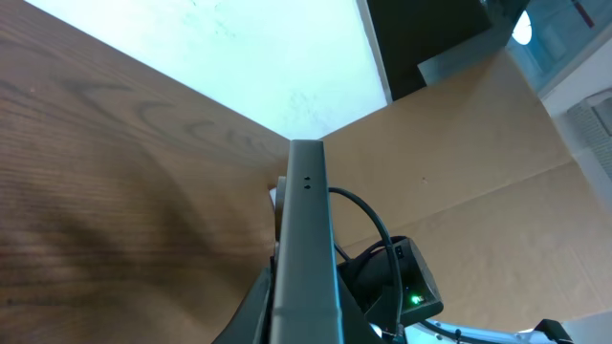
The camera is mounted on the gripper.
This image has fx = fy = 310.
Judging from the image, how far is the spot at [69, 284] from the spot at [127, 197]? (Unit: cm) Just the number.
12.3
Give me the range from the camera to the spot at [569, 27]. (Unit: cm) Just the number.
260.3
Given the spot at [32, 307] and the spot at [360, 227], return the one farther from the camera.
spot at [360, 227]
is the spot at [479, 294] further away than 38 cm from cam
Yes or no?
Yes
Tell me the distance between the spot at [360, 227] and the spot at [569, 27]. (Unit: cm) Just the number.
290.2
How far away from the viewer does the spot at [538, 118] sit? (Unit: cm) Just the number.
93.0
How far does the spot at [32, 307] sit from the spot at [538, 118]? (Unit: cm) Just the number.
117.7
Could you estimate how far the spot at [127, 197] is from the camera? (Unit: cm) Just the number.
38.1
